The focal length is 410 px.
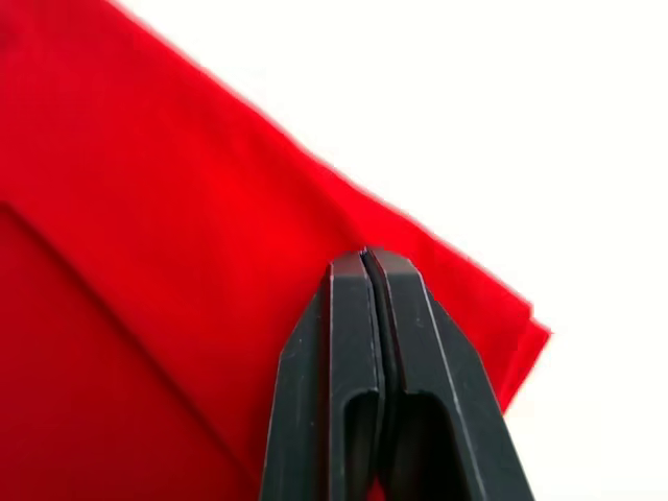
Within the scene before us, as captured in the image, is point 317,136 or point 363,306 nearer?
point 363,306

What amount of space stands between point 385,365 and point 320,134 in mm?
75

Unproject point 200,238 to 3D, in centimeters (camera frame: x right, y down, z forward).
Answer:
(-3.3, -0.2, 10.0)

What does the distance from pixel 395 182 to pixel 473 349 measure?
0.06 metres

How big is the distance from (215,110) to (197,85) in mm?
11

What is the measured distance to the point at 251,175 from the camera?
4.26 inches

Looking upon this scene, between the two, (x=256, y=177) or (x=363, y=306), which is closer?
(x=363, y=306)

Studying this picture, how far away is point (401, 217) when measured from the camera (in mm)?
107

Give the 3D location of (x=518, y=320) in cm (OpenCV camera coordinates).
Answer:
(4.1, 1.7, 9.2)

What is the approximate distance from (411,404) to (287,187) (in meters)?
0.07

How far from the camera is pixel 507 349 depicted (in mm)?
90

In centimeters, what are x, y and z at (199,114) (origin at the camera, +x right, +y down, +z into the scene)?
(-3.8, -3.7, 11.4)

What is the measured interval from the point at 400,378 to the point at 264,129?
80 mm

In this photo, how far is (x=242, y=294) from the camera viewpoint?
9.5cm

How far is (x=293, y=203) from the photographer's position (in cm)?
10.6

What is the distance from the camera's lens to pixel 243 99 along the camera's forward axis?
4.56 inches

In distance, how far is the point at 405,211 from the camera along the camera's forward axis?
0.11 meters

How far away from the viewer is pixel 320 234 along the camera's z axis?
103 mm

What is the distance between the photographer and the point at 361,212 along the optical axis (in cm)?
10.4
